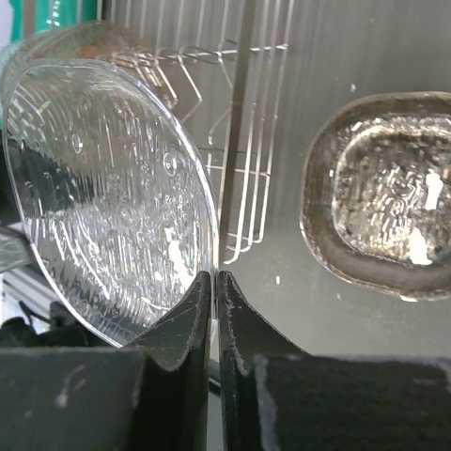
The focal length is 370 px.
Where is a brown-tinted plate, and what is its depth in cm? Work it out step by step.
Position in the image: (408, 193)
Edge pixels: (386, 292), (433, 92)
Apparent size = √((433 - 386)² + (292 - 92)²) = 205 px
Actual size ≈ 15.0 cm
Depth = focal length × actual size / apparent size = 370 × 15.0 / 205 = 27.1 cm
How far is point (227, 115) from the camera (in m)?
0.384
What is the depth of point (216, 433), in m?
0.112
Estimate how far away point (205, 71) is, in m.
0.397
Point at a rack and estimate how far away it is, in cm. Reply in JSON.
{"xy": [254, 113], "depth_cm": 36.4}
